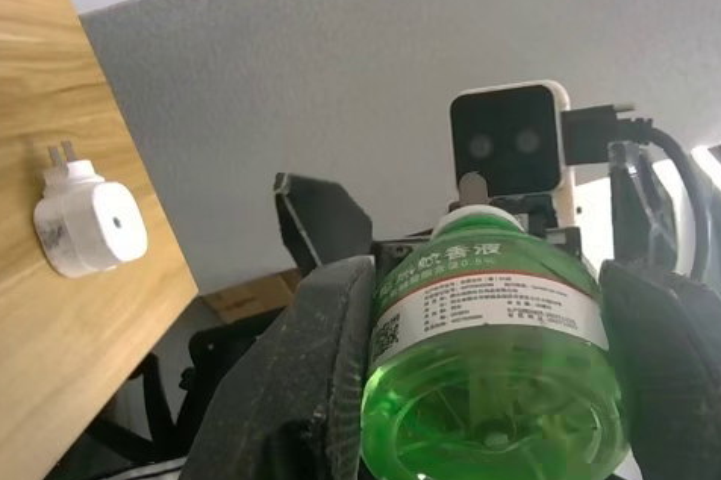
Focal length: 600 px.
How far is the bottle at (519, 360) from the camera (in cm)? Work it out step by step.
Real size ≈ 3.5 cm
Endpoints: (370, 360), (609, 360)
Apparent size = 609 − 370 = 239 px
Distance from the camera = focal length × real size ÷ apparent size = 600 × 3.5 ÷ 239 = 8.8 cm
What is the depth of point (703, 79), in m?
0.82
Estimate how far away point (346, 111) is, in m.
0.74
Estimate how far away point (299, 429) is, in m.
0.06
